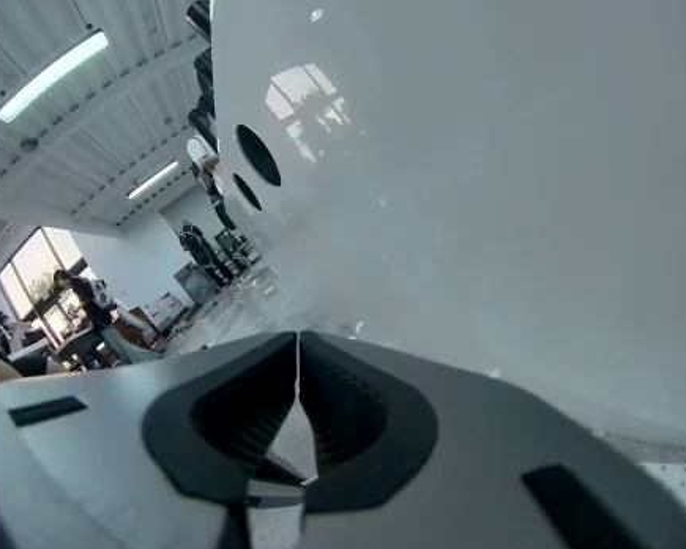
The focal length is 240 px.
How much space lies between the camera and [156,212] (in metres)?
3.753

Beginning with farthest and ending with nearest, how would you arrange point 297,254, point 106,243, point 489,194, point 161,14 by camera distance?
point 106,243 → point 161,14 → point 297,254 → point 489,194

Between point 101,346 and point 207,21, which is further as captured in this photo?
point 101,346

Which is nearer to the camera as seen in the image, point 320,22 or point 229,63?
point 320,22

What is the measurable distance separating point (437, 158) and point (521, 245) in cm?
7.0

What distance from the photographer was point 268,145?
25.0cm

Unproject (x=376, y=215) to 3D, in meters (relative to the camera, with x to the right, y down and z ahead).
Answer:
(0.030, -0.052, 0.208)

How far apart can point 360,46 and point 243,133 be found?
0.812 ft

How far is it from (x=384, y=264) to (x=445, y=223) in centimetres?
11.7

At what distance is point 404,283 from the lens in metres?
0.269

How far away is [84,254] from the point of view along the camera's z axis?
3086 mm

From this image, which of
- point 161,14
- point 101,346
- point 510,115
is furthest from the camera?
point 101,346

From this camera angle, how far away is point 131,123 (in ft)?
7.052

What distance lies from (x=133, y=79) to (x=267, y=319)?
3070 millimetres

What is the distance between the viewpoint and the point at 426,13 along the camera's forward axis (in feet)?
0.200

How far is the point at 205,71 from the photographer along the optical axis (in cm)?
24.2

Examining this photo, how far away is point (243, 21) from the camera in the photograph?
0.360 feet

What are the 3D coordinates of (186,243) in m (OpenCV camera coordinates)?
(-3.027, -0.493, 4.024)

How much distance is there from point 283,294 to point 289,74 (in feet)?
4.555

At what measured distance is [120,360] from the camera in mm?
2034

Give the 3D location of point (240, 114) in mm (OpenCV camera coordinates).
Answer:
(-126, -198, 235)

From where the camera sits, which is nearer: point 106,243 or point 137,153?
point 137,153

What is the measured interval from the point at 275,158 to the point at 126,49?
10.270 feet
